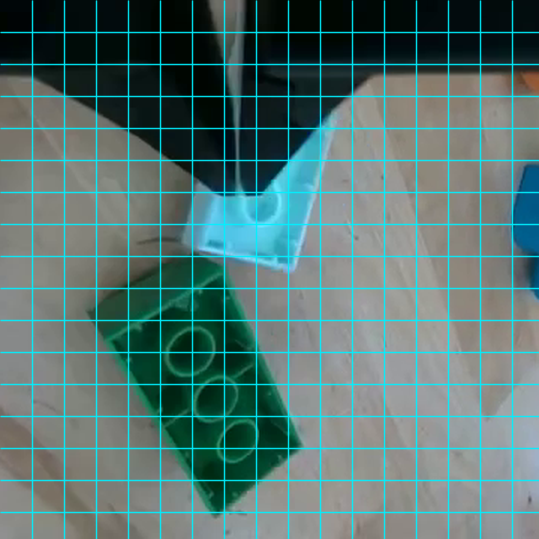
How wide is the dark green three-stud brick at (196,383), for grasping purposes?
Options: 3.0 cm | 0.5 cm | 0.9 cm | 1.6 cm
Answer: 3.0 cm
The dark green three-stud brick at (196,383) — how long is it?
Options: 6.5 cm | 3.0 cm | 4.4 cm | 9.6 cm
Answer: 6.5 cm
